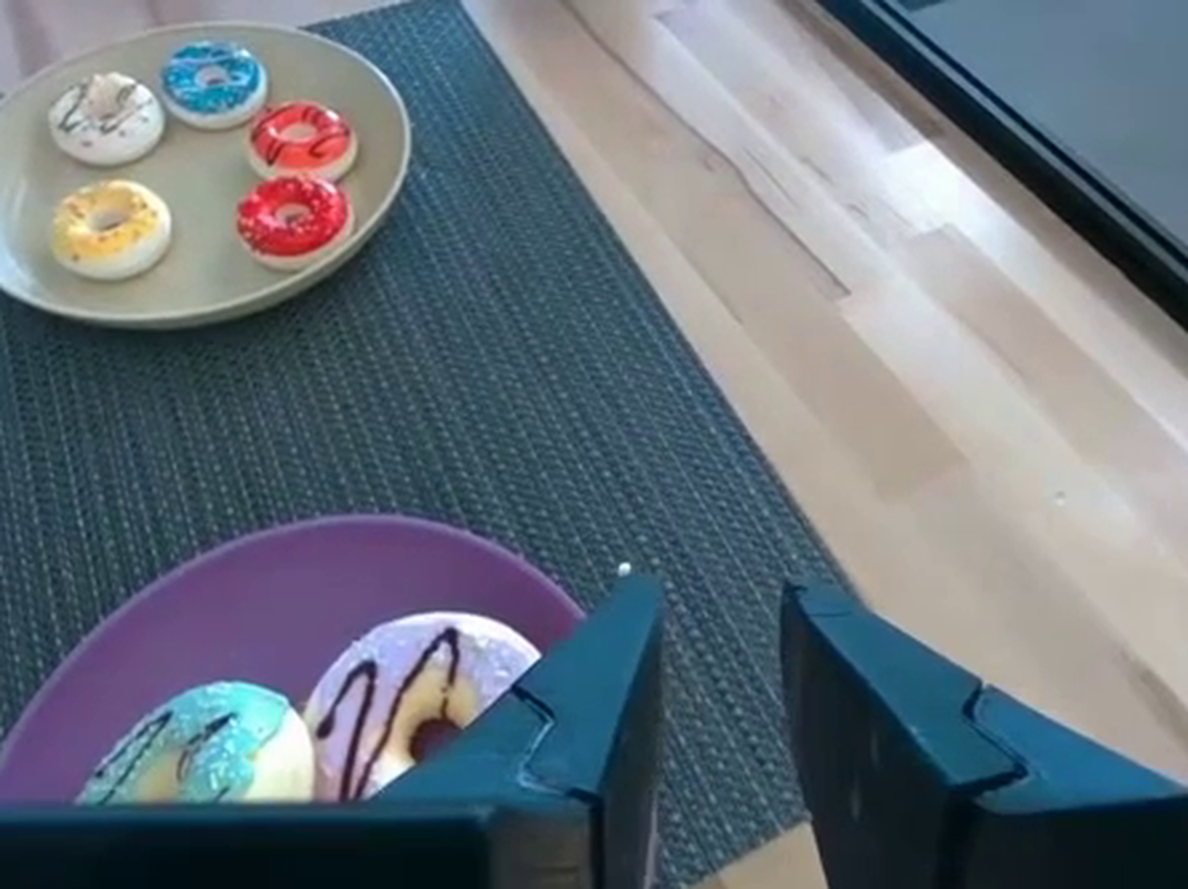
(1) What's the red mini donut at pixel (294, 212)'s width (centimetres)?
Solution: 4.8 centimetres
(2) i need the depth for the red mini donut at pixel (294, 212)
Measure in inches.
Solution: 15.2 inches.
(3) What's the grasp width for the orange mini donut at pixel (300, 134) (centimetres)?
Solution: Around 4.8 centimetres, I'd say.
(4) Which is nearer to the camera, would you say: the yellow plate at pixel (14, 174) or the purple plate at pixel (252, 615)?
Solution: The purple plate is the nearer one.
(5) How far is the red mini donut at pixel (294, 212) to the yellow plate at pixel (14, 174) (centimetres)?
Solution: Looks like 13.5 centimetres.
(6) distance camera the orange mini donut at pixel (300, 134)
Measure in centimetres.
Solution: 40.8 centimetres or so.
